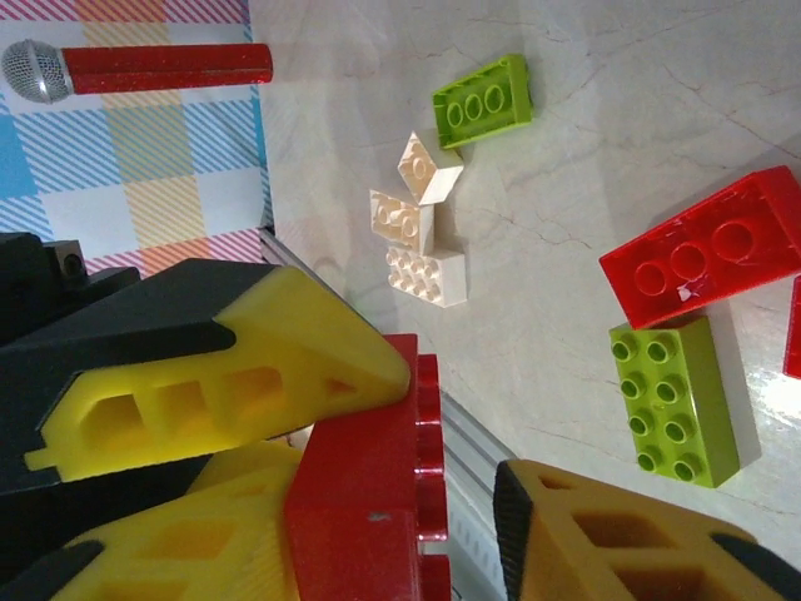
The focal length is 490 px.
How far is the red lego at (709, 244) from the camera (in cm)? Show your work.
Physical size ≈ 3.1 cm
Edge pixels: (691, 207), (733, 294)
Size in pixels = √((733 - 691)² + (294 - 207)²) = 97 px
Depth = focal length × physical size / size in pixels = 490 × 3.1 / 97 = 15.7 cm
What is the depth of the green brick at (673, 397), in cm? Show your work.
Physical size ≈ 5.9 cm
Edge pixels: (658, 330), (693, 482)
Size in pixels = √((693 - 658)² + (482 - 330)²) = 156 px
Depth = focal length × physical size / size in pixels = 490 × 5.9 / 156 = 18.5 cm
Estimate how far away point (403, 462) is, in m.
0.079
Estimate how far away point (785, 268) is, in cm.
14.2
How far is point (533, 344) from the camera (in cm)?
27.7
